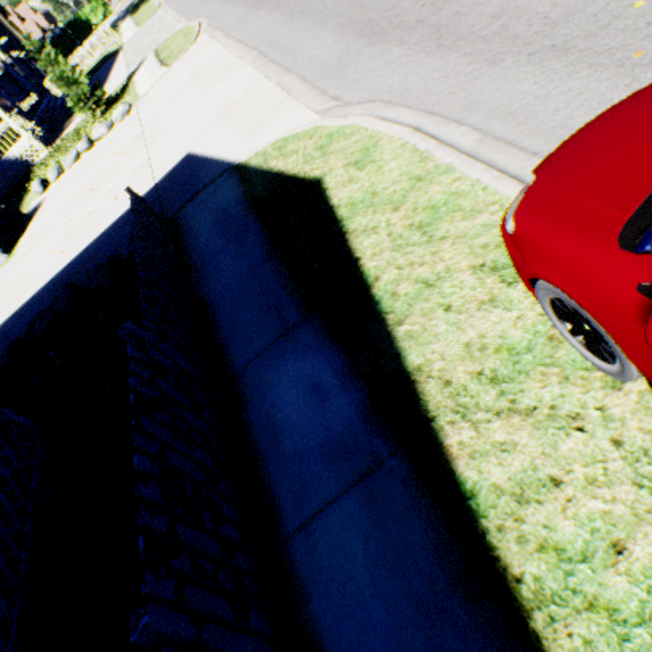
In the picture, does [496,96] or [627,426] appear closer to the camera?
[627,426]

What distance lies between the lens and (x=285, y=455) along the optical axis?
426cm

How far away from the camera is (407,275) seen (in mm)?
4594

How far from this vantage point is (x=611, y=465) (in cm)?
302

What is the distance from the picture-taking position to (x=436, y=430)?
3671 mm

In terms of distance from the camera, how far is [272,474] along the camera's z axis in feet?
13.9

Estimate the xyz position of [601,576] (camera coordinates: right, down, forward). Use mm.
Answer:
(1320, 1193, 2803)

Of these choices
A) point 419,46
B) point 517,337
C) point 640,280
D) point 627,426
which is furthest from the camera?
point 419,46

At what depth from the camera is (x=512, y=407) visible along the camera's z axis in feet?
11.4

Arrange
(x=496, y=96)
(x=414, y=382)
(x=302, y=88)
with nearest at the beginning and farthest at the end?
(x=414, y=382) → (x=496, y=96) → (x=302, y=88)

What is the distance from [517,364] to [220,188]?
19.0 ft

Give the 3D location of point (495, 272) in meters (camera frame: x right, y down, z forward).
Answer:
(1.30, -0.44, 4.11)

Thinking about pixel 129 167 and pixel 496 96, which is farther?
pixel 129 167

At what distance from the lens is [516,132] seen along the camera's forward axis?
5.01 meters

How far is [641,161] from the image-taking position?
8.79 ft

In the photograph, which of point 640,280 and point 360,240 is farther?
point 360,240

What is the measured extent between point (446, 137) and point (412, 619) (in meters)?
4.53

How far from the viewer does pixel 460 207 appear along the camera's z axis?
15.4 feet

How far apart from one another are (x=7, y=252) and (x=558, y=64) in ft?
47.6

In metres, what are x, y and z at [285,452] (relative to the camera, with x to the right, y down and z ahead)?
(-0.35, 1.00, 4.28)

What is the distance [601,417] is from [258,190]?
17.5 feet

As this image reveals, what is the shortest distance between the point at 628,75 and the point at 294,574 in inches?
196

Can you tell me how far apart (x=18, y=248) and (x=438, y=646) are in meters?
14.9
